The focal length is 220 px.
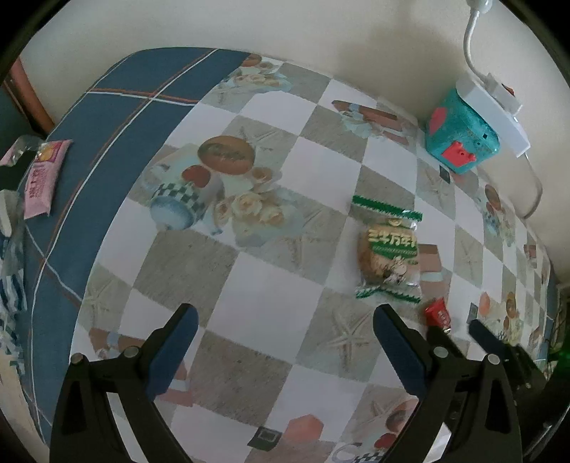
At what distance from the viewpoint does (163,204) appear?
0.511 ft

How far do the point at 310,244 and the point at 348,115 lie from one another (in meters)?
0.163

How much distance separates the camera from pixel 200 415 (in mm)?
119

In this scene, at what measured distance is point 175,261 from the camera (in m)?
0.147

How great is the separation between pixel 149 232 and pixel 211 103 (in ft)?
0.491

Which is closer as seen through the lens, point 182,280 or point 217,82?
point 182,280

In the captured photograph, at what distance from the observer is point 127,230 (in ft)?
0.478

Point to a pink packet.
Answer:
(41,177)

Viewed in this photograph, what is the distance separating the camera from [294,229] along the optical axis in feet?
0.543

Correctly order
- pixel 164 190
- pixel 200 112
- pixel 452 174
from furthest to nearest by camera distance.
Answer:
pixel 452 174, pixel 200 112, pixel 164 190

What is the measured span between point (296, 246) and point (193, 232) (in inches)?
3.07

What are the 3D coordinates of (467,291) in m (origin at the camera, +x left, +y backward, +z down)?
(-0.202, -0.175, 0.052)

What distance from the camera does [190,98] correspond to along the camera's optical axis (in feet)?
0.620

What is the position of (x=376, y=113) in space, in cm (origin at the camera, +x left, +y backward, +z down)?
(-11.5, -22.0, -16.3)

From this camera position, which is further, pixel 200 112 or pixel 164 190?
pixel 200 112

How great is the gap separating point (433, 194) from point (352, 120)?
4.85 inches

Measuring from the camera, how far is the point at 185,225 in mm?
154

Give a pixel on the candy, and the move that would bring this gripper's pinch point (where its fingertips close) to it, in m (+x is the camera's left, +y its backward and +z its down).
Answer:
(439,315), offset (-0.139, -0.022, 0.028)

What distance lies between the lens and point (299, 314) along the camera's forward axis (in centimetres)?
15.0
